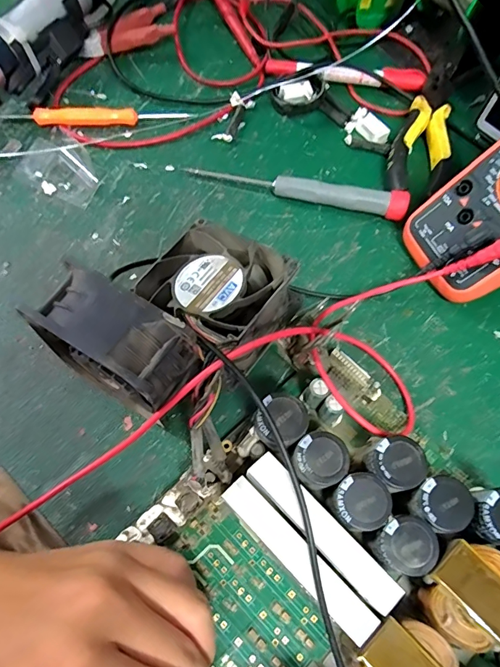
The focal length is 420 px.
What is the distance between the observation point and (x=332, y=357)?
11.08 inches

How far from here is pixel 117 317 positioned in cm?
20.6

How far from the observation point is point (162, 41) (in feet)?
1.37

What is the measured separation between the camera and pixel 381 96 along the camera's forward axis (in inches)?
16.16

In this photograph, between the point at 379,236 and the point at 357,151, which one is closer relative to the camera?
the point at 379,236

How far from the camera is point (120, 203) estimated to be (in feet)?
1.12

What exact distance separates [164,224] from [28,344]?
0.435 feet

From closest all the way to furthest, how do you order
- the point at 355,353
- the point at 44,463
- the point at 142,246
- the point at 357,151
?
the point at 44,463 → the point at 355,353 → the point at 142,246 → the point at 357,151

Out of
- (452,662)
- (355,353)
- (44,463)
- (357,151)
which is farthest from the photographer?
(357,151)

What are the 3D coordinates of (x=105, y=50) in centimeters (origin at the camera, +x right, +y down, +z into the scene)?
(-12.7, -24.1, 40.4)

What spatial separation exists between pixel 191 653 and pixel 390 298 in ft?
0.83

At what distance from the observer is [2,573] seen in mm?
175

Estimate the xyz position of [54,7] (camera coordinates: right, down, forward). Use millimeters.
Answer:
(-153, -250, 366)

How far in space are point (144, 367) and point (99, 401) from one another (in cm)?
8.3

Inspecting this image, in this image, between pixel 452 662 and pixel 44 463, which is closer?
pixel 452 662

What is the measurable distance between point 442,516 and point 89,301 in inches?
8.31

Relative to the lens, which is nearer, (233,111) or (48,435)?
(48,435)

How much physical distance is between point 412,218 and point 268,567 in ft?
0.83

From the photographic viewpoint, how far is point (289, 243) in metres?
0.33

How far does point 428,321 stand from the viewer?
0.31 metres

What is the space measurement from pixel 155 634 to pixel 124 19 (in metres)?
0.47

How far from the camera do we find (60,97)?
15.09 inches

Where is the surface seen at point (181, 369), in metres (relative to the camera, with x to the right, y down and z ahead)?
(-0.036, 0.020, 0.221)
